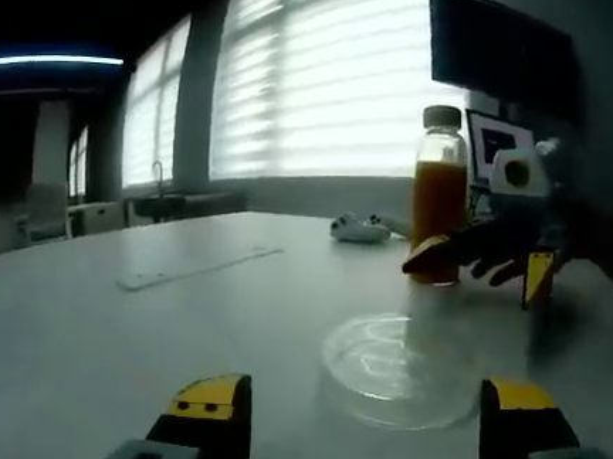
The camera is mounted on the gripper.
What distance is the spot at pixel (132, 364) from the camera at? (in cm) 19.0 cm.
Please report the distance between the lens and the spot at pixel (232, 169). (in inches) 81.4 in.
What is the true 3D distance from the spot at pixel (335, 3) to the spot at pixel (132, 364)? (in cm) 194.4 cm.
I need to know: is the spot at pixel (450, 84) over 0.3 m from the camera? Yep.
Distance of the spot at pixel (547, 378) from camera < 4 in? Nope.
